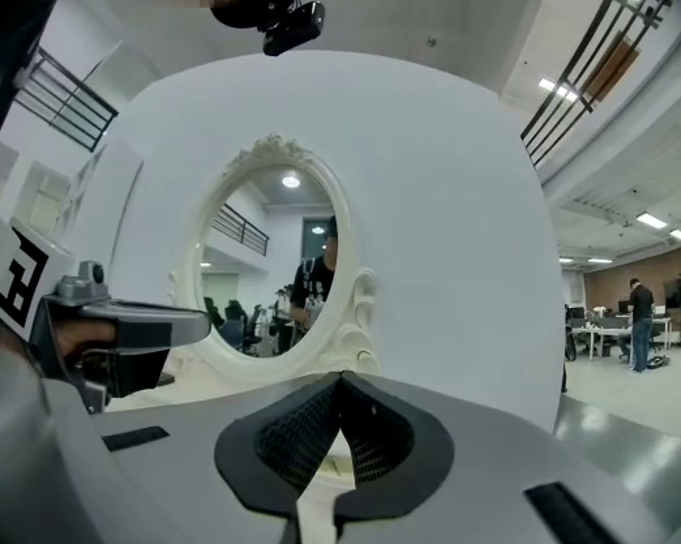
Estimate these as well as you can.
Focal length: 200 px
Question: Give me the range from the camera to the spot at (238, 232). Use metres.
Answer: Approximately 0.547 m.

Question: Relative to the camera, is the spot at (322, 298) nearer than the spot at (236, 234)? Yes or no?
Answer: Yes.

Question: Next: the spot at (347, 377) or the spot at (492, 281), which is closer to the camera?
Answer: The spot at (347, 377).

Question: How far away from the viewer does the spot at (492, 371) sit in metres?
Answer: Approximately 0.380 m.

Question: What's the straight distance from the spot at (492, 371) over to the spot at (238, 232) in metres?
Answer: Approximately 0.783 m.

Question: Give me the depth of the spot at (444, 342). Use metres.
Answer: Approximately 0.409 m.

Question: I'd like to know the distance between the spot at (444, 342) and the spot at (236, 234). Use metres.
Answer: Approximately 0.628 m.

